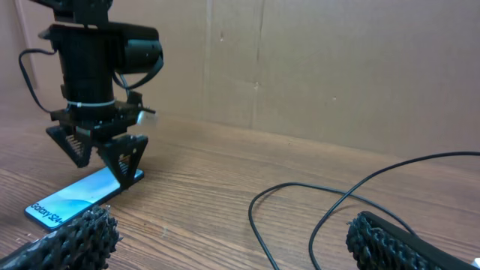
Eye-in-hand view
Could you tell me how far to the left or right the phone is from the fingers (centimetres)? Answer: Left 22.9 centimetres
